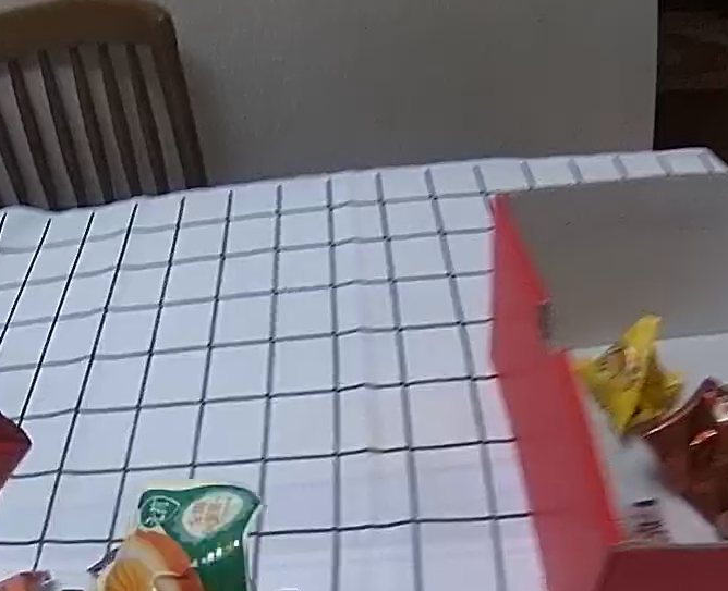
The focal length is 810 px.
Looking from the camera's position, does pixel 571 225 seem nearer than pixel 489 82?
Yes

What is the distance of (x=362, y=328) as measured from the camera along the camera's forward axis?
493mm

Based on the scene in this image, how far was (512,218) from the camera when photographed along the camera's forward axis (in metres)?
0.405

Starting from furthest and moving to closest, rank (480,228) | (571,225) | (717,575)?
1. (480,228)
2. (571,225)
3. (717,575)

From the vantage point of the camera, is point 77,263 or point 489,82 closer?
point 77,263

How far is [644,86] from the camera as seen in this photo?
134.1 cm

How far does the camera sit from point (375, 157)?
1375 millimetres

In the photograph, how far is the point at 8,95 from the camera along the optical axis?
1.197m

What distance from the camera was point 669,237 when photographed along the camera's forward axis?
0.421 m

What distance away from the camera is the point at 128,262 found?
1.876 ft

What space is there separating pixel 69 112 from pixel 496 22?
0.696 meters

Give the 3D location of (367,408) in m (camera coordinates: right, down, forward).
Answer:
(0.002, 0.061, 0.441)

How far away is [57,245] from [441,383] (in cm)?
33.3

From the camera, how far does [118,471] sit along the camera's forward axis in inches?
16.41

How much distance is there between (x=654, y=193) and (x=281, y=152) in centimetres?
100.3

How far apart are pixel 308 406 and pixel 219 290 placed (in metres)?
0.129

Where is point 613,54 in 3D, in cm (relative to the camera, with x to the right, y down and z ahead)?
(43.5, -41.3, 130.3)

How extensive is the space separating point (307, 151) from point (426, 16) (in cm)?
30.6

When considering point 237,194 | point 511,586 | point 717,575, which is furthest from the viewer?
point 237,194

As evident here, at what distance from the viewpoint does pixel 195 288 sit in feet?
1.775

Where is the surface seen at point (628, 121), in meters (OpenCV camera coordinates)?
(0.479, -0.317, 1.380)

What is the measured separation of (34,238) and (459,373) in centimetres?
36.6

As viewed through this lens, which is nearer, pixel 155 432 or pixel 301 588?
pixel 301 588
